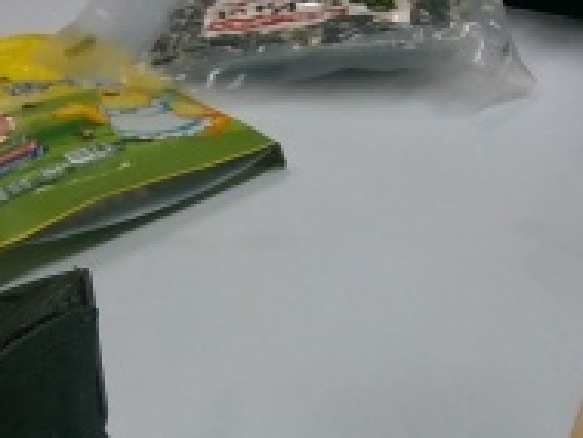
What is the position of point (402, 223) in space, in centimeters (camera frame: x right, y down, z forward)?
(4.5, 0.2, 26.6)

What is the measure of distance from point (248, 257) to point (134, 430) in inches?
3.24

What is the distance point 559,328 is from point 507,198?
8.0cm

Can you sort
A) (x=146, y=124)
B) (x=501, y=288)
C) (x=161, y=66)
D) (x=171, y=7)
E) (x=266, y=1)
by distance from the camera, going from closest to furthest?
(x=501, y=288) → (x=146, y=124) → (x=161, y=66) → (x=266, y=1) → (x=171, y=7)

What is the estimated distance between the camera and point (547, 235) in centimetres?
25.8

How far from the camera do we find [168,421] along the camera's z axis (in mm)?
186

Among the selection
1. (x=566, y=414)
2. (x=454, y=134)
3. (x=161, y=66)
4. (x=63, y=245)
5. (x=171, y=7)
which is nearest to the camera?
(x=566, y=414)

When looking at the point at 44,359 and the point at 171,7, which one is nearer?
the point at 44,359

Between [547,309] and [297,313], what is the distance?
8.6 cm

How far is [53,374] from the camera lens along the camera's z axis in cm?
7.9

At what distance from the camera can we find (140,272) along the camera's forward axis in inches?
9.54

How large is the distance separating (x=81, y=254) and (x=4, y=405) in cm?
18.7

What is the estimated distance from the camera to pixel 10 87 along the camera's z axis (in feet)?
1.077

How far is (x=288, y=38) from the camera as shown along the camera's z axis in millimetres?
365

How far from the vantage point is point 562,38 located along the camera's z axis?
0.447 meters

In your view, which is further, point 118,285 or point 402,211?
point 402,211

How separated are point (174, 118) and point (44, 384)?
23.2 centimetres

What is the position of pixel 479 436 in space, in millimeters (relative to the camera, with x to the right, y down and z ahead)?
(52, 60, 178)

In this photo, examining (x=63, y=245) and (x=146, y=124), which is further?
(x=146, y=124)

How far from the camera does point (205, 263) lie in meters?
0.246

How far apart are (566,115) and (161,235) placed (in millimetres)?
221

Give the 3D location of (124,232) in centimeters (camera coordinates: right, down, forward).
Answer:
(-6.3, 0.6, 26.3)

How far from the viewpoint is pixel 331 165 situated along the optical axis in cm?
30.6
